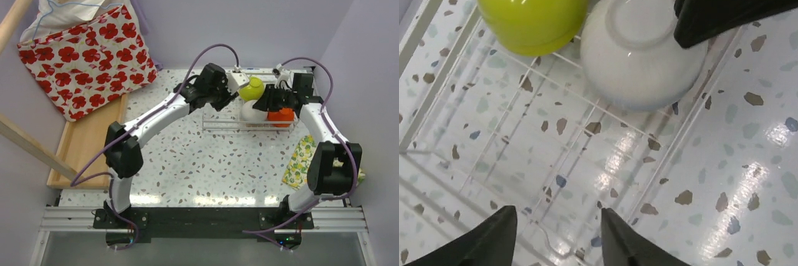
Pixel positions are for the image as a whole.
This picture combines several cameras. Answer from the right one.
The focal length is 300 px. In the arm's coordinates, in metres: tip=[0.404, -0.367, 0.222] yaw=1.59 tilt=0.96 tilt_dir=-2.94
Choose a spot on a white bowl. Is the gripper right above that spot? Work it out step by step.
White bowl: at (642, 41)
Where the gripper would land: (609, 201)
Gap right in the image ≈ 0.042 m
Gap up in the image ≈ 0.126 m
Image right, in the arm's axes = (cos(yaw), sin(yaw)) = (cos(1.59), sin(1.59)) = (-0.019, 1.000)
Image up, in the arm's axes = (-sin(yaw), cos(yaw)) = (-1.000, -0.019)
Move = gap right · image right + gap up · image up = 0.042 · (-0.019, 1.000) + 0.126 · (-1.000, -0.019) = (-0.127, 0.040) m
Goal = tip + move = (0.404, -0.367) + (-0.127, 0.040) = (0.277, -0.327) m
Distance to move = √((-0.127)² + 0.040²) = 0.133 m
Lined up (within 0.02 m)? 0.133 ≥ 0.02, so no
